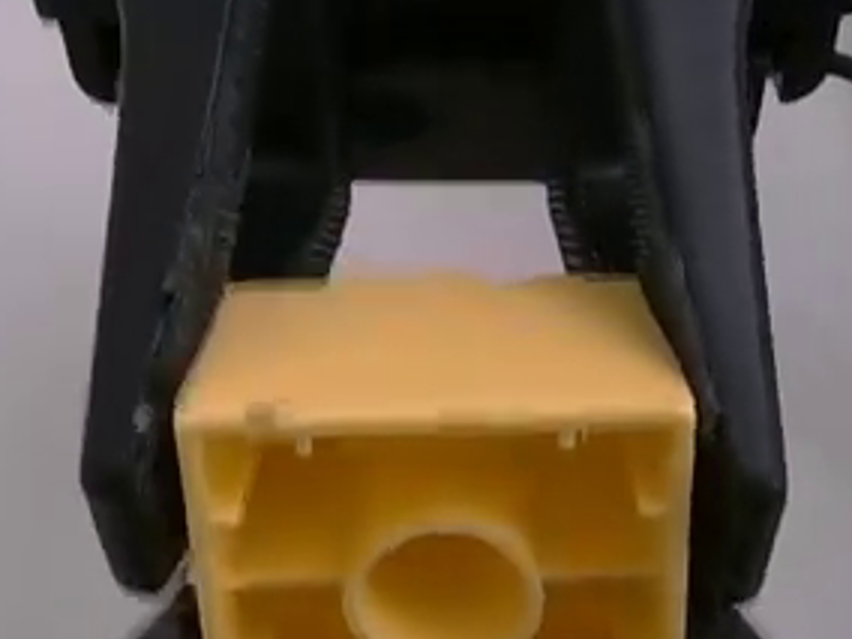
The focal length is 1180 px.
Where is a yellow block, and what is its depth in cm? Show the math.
Location: (439, 466)
Edge pixels: (202, 604), (682, 604)
Apparent size = 682 − 202 = 480 px
Actual size ≈ 3.2 cm
Depth = focal length × actual size ÷ apparent size = 1180 × 3.2 ÷ 480 = 7.9 cm
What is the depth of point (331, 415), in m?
0.073
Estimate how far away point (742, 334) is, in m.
0.079
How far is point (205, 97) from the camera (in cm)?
8.7
